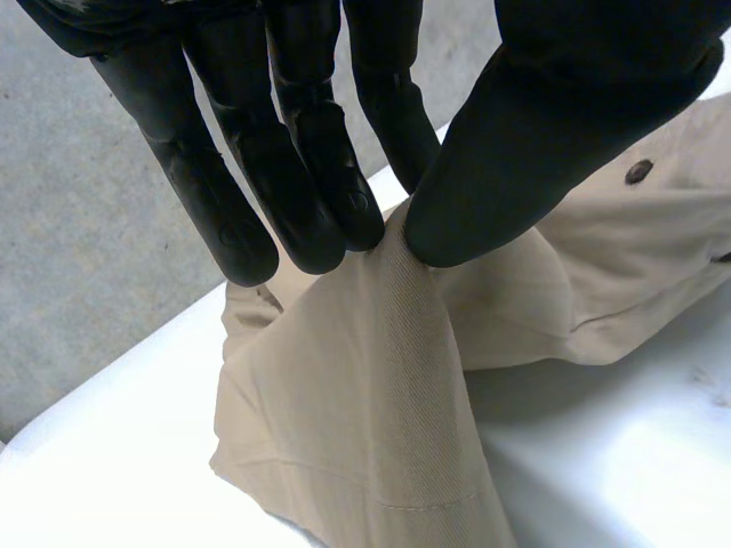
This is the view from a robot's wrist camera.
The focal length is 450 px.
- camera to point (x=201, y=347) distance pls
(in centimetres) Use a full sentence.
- The distance between the lens and point (x=201, y=347) is 54.0 cm.
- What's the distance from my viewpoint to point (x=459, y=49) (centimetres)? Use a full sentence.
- Looking through the camera, point (x=459, y=49) is about 85.4 cm away.
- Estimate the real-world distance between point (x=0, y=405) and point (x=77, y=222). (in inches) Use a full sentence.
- The direct distance between point (x=0, y=405) and point (x=77, y=222) works out to 11.6 in.
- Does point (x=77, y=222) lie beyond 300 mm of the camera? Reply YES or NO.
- YES
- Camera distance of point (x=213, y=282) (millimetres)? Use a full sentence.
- Seen from the camera, point (x=213, y=282) lies at a depth of 745 mm.
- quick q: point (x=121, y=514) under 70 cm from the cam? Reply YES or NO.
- YES
